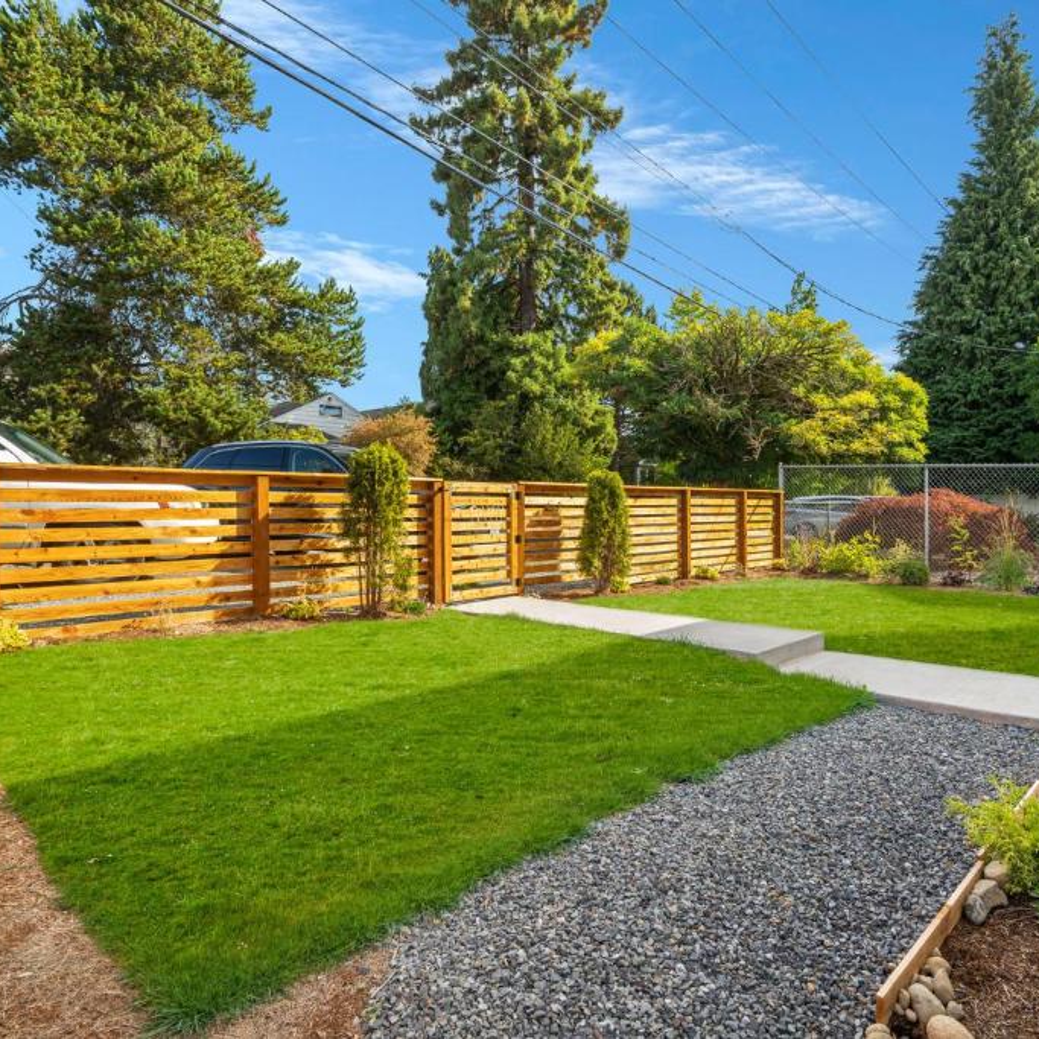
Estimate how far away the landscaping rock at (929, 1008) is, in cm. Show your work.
Endpoints: (912, 983), (933, 1018)
True span ≈ 9.9 cm
Span in pixels = √((933 − 912)² + (1018 − 983)²) = 41 px
Focal length ≈ 780 px
Distance = focal length × true span / span in pixels = 780 × 9.9 / 41 = 188.3 cm
